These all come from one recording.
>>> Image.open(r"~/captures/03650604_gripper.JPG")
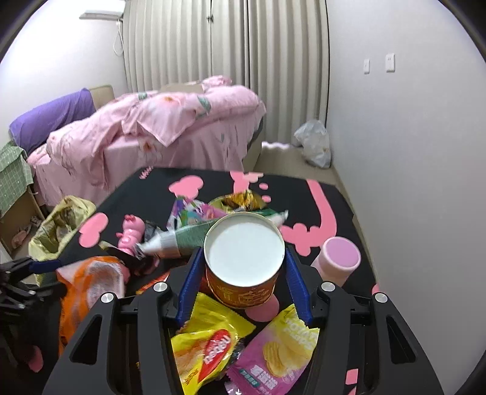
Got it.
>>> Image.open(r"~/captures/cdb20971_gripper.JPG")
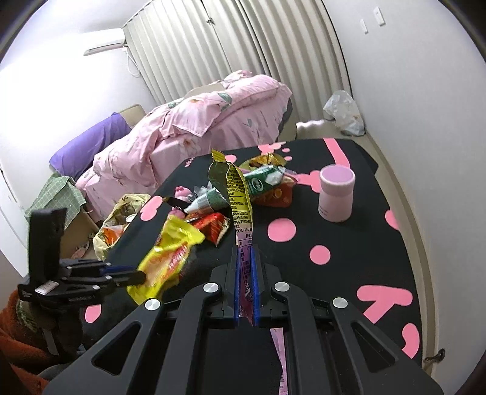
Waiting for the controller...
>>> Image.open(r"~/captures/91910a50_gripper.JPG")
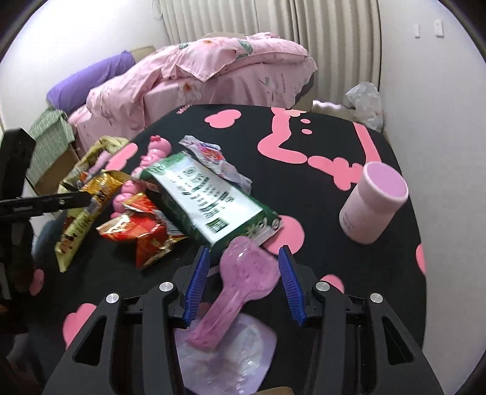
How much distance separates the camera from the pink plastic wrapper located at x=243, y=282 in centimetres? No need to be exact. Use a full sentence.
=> The pink plastic wrapper located at x=243, y=282 appears at a camera distance of 12 cm.
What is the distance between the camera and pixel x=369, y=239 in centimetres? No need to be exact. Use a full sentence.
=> The estimated depth of pixel x=369, y=239 from the camera is 15 cm.
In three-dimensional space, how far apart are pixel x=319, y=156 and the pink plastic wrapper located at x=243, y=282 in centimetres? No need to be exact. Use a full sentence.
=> Measured point to point, pixel x=319, y=156 and the pink plastic wrapper located at x=243, y=282 are 21 cm apart.
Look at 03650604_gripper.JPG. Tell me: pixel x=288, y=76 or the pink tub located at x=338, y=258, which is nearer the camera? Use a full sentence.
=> Between pixel x=288, y=76 and the pink tub located at x=338, y=258, the one more in the foreground is the pink tub located at x=338, y=258.
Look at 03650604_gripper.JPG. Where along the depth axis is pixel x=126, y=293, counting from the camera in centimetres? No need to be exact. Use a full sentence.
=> The z-distance from the camera to pixel x=126, y=293 is 19 cm.
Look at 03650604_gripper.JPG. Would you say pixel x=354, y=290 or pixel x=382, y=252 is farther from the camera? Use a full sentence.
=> Comparing pixel x=354, y=290 with pixel x=382, y=252, the object at greater depth is pixel x=382, y=252.
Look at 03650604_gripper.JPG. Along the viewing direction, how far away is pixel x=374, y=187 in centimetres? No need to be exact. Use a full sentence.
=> The depth of pixel x=374, y=187 is 81 cm.
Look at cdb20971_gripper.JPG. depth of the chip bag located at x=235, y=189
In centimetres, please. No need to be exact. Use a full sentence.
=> The image puts the chip bag located at x=235, y=189 at a depth of 13 cm.
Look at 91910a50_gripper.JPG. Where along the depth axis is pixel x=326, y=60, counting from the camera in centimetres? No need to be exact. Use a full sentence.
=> The camera sees pixel x=326, y=60 at a depth of 140 cm.
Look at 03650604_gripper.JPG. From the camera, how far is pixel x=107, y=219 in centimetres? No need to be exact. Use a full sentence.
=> In camera coordinates, pixel x=107, y=219 has a depth of 29 cm.
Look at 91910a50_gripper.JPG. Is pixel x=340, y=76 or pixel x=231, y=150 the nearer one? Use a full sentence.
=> Depth-wise, of pixel x=340, y=76 and pixel x=231, y=150, the nearer is pixel x=231, y=150.
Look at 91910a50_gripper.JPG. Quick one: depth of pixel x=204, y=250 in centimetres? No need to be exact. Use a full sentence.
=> The estimated depth of pixel x=204, y=250 from the camera is 11 cm.
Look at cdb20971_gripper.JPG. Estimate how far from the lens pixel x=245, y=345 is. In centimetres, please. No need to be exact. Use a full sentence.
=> The range from the camera to pixel x=245, y=345 is 15 cm.
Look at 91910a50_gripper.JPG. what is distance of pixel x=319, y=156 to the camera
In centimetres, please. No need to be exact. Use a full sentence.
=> The image puts pixel x=319, y=156 at a depth of 25 cm.
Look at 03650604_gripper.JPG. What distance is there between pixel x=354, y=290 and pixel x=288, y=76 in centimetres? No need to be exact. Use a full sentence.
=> distance from pixel x=354, y=290 to pixel x=288, y=76 is roughly 213 cm
